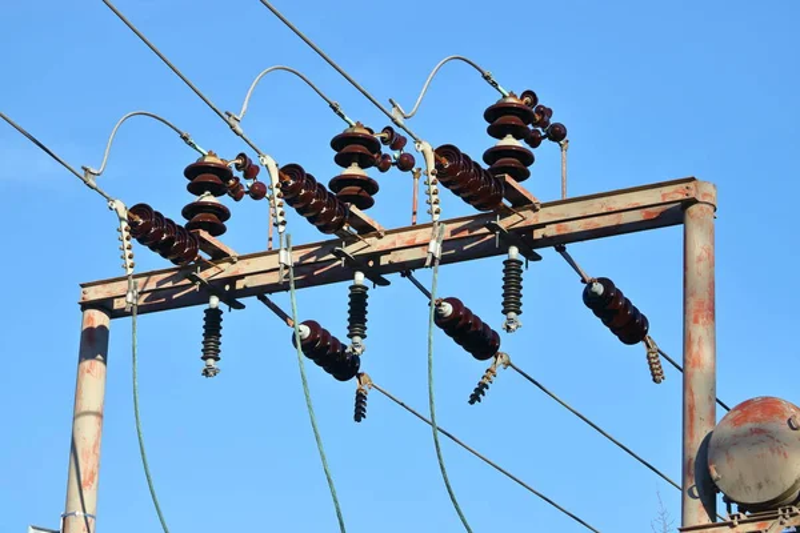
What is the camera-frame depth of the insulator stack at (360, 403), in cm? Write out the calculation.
Opposite edges: (361, 388), (359, 422)
Physical size parallel to the image plane ≈ 29.0 cm
Apparent size = √((361 − 359)² + (422 − 388)²) = 34 px
Focal length ≈ 2150 px
Distance = focal length × physical size ÷ apparent size = 2150 × 29.0 ÷ 34 = 1833.8 cm
